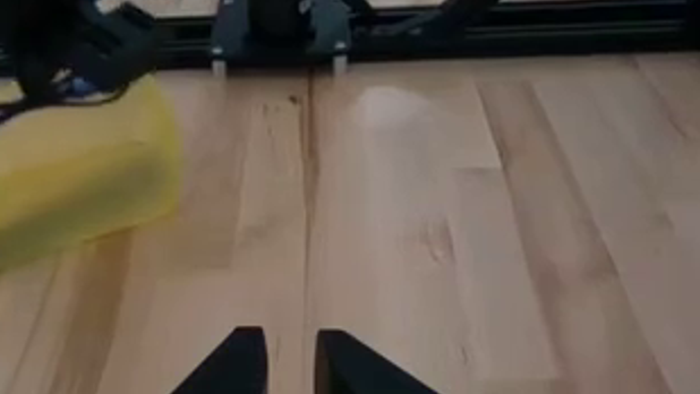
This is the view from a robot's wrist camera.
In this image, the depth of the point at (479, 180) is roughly 0.53 metres.
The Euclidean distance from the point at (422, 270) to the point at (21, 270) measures 0.26 metres.
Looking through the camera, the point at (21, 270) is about 0.45 metres away.
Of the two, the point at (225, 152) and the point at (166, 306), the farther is the point at (225, 152).
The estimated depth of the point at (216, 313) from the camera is 0.42 metres.
